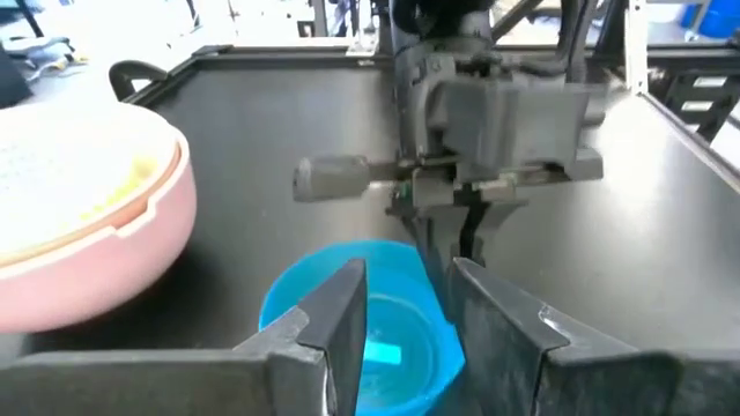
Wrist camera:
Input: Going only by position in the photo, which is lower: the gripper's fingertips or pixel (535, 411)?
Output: Pixel (535, 411) is lower in the photo.
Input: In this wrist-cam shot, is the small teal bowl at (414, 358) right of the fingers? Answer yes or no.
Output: Yes.
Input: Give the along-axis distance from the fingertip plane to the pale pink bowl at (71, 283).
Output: Something like 8.9 cm.
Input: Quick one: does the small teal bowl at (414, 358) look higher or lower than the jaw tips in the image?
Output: In the image, the small teal bowl at (414, 358) appears lower than the jaw tips.
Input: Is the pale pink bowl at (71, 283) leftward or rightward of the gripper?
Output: Left, as far as I can tell.
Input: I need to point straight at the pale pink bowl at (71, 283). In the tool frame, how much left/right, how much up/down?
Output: Move the gripper 18.5 cm left and 5.6 cm down.
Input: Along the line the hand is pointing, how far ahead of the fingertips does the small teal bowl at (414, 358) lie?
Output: About 9.7 cm, forward only.
